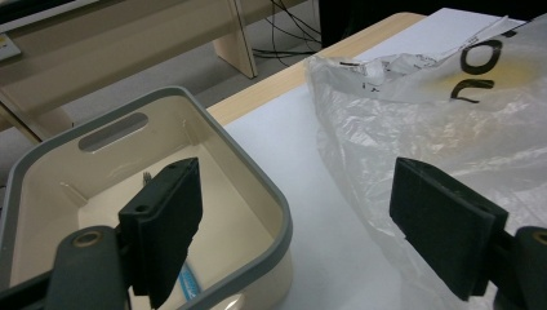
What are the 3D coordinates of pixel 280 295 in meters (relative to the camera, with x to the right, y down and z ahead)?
(0.006, 0.111, 0.222)

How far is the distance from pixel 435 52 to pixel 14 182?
0.57 metres

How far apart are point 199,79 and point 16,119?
1.05 m

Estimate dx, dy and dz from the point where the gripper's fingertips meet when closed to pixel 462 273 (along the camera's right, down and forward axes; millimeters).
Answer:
(38, 22, -43)

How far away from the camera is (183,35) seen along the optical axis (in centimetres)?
149.7

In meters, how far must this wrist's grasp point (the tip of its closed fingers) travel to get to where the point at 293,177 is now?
0.20

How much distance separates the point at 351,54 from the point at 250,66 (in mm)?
1361

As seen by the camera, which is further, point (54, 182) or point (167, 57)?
point (167, 57)

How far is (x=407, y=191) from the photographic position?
0.09m

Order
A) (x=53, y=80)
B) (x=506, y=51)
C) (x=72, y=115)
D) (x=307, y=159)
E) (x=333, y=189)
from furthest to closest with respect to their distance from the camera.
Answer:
(x=72, y=115), (x=53, y=80), (x=307, y=159), (x=333, y=189), (x=506, y=51)

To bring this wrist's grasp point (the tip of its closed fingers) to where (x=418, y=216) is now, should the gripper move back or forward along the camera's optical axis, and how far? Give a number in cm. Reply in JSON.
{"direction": "back", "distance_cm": 2.8}

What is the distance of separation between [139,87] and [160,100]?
200.2cm

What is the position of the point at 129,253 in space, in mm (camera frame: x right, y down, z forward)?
(-34, 23, 66)

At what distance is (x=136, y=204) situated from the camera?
7.0cm

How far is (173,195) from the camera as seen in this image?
77 mm

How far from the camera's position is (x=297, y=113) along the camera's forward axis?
40.0 centimetres

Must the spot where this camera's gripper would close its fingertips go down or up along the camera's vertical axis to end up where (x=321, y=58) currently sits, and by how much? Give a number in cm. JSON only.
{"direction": "up", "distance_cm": 13.9}

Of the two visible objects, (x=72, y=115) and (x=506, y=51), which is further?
(x=72, y=115)

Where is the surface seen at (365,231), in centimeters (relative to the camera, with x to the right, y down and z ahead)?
(8.5, 7.0, 25.6)

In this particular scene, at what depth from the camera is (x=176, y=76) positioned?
6.923 ft

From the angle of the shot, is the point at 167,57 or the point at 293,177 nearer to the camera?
the point at 293,177

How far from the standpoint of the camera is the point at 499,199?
9.62 inches

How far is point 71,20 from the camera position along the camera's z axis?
120.3 centimetres

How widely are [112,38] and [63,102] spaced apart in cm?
40.2

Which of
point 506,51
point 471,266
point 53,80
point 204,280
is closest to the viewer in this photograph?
point 471,266

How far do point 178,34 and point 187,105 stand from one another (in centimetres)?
134.0

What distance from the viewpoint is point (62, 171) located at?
0.32 metres
